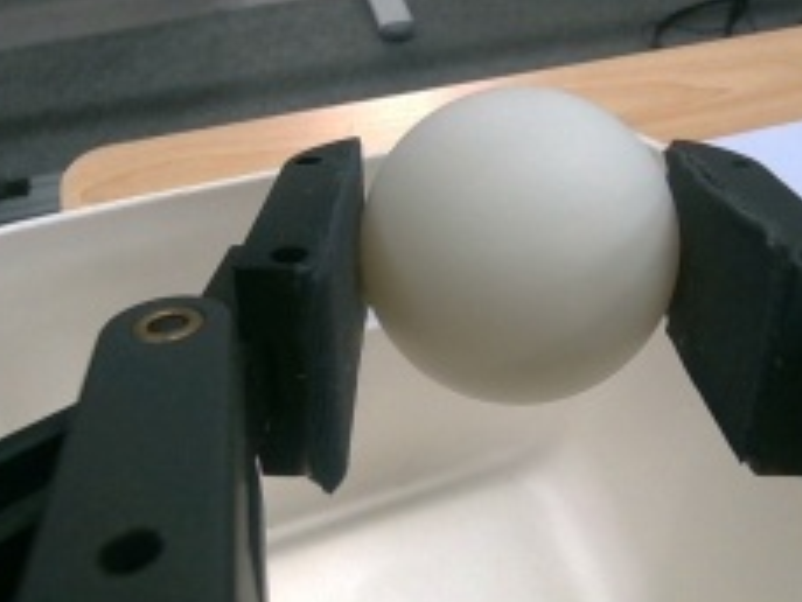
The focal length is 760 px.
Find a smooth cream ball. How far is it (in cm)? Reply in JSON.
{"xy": [520, 215], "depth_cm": 10.0}
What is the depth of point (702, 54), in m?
0.486
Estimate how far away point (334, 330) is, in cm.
8.5
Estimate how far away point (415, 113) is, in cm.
42.8
